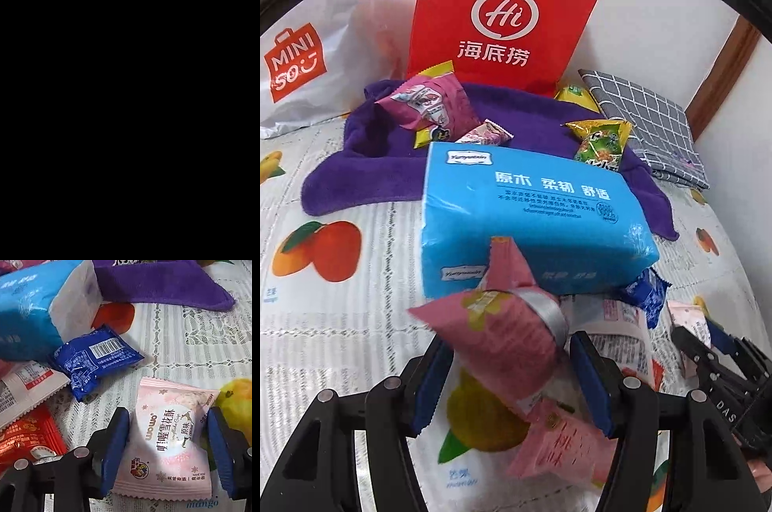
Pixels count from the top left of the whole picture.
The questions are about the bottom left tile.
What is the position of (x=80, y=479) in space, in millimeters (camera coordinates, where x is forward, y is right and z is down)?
(75, -19, 37)

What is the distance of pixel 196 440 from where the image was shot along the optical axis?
103 millimetres

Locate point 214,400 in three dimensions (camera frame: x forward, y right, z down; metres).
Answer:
(0.114, 0.051, 0.009)

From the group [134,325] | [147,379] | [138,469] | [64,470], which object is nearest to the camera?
[64,470]

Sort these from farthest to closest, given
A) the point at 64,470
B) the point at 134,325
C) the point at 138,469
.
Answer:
the point at 134,325
the point at 138,469
the point at 64,470

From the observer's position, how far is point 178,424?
0.347 ft

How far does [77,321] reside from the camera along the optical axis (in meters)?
0.17

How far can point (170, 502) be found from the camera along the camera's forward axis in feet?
0.32

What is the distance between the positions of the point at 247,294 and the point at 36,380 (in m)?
0.21

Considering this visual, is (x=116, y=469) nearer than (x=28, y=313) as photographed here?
Yes

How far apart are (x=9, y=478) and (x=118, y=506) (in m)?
0.06

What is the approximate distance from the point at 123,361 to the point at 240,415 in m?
0.09

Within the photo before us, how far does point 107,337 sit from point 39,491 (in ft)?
0.40

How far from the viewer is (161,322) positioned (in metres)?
0.18

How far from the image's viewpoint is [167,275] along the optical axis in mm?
171

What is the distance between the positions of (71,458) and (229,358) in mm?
125

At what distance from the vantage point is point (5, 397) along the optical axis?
126mm

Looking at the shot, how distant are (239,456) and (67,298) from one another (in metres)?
0.15

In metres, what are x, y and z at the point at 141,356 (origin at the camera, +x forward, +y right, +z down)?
(0.152, 0.011, -0.021)

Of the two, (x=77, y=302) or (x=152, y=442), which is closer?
(x=152, y=442)

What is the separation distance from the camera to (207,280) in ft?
0.53

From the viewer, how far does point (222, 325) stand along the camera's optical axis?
15.9 cm

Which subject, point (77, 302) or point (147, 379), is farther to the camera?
point (77, 302)
